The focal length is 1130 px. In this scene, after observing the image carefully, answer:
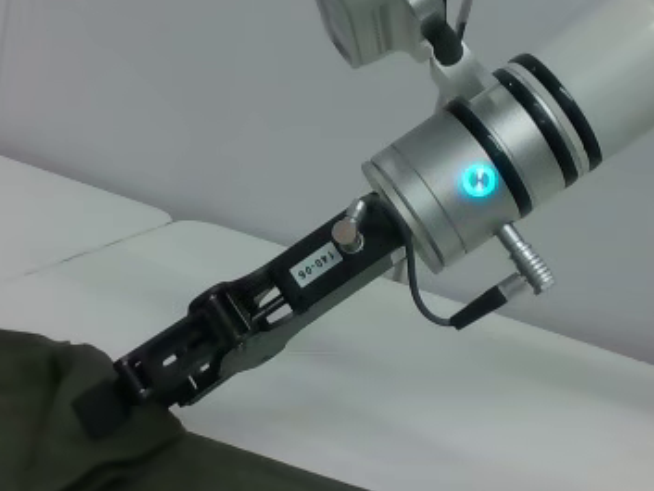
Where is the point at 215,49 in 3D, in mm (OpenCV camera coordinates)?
(-83, -148, 841)

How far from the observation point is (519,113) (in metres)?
0.453

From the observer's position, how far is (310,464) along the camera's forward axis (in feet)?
1.719

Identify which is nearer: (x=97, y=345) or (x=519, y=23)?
(x=97, y=345)

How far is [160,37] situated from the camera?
0.854 metres

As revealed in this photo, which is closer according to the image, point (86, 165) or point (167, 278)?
point (167, 278)

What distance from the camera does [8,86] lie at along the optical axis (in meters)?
0.908

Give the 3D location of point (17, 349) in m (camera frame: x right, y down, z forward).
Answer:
(-0.152, 0.051, 0.552)

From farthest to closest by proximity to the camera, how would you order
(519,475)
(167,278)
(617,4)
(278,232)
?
(278,232)
(167,278)
(519,475)
(617,4)

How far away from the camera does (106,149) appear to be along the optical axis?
0.890m

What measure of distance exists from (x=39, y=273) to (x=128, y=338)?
0.096 metres

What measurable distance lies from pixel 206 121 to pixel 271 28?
0.291 feet

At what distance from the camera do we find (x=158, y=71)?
861 mm

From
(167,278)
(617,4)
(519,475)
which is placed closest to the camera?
(617,4)

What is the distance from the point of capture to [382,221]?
471 mm

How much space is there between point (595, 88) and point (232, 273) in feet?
1.197

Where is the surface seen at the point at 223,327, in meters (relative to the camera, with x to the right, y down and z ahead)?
(-0.044, 0.035, 0.477)

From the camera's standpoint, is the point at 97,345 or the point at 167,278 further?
the point at 167,278

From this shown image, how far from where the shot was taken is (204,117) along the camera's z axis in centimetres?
85.5

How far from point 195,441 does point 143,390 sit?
3.8cm

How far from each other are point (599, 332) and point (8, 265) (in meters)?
0.399

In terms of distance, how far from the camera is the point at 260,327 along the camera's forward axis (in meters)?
0.478

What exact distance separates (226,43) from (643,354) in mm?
370
